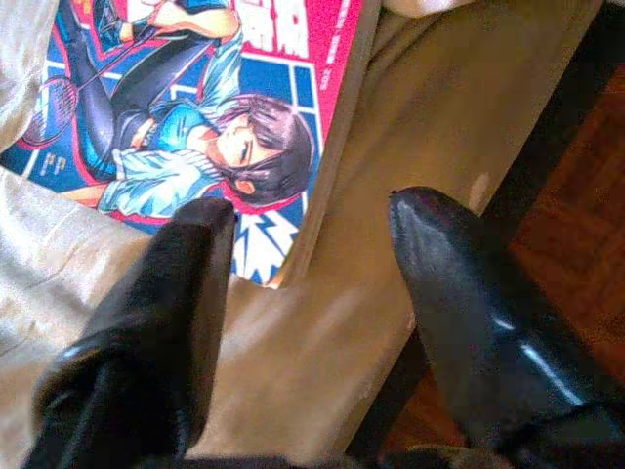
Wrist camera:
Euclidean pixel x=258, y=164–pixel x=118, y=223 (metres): 0.09
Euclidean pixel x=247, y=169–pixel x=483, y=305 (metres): 0.13
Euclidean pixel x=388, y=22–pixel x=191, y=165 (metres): 0.11
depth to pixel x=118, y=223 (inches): 8
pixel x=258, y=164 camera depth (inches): 7
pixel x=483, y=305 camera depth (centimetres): 6
